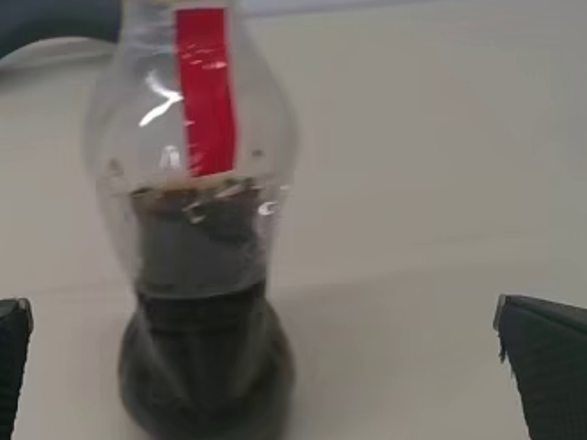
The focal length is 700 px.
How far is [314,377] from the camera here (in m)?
0.249

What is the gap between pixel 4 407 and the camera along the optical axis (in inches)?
3.36

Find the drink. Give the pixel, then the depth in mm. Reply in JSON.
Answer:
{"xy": [195, 364], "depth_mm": 184}

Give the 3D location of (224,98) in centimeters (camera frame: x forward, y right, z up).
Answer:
(14.8, -1.5, 2.5)

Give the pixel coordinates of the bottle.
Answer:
[188, 203]

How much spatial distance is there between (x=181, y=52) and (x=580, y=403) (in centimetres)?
10.0

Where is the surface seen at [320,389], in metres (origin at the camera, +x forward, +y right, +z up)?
(0.245, 0.009, -0.059)

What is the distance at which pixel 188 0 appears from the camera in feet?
0.481

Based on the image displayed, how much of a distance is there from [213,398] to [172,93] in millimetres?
86

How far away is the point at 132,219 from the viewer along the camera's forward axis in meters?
0.166

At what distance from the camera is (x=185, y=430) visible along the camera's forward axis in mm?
195

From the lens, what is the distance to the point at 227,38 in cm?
14.8

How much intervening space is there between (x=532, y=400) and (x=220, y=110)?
0.084m

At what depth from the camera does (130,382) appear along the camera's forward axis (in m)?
0.204

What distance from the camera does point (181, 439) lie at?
0.197 m

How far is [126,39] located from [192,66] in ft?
0.068
